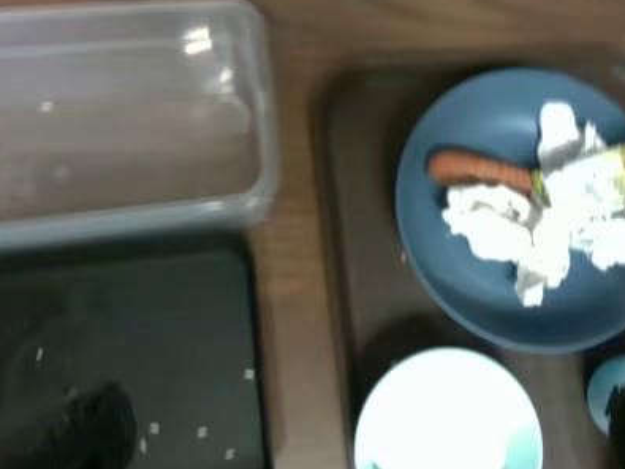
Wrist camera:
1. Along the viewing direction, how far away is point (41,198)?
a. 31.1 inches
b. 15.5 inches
b
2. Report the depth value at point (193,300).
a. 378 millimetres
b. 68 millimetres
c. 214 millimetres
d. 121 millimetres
a
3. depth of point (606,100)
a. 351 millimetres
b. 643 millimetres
a
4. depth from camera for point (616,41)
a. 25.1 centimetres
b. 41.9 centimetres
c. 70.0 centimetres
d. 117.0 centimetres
b
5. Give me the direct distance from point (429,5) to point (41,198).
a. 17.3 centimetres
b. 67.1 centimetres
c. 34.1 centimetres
c
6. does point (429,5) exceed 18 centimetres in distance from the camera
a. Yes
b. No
a
